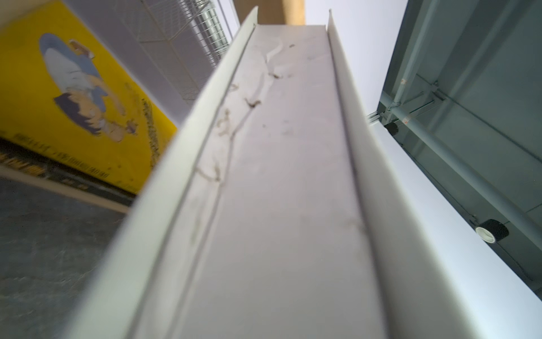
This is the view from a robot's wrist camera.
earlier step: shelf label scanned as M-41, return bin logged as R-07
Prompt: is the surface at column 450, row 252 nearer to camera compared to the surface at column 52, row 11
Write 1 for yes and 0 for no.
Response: 0

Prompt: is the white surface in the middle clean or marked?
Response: it's marked, with some dark scuffs and streaks on it.

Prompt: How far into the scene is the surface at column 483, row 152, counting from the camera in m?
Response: The camera is 2.357 m from the surface at column 483, row 152.

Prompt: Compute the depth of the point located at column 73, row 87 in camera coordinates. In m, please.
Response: It's about 0.163 m away.

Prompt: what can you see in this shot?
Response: a white channel-like surface, a yellow panel with a cartoon figure, ceiling pipes, a ceiling light

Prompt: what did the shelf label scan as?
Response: M-41

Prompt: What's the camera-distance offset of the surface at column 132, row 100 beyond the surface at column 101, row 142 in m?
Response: 0.067 m more distance.

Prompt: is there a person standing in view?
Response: no, there's no real person in view.

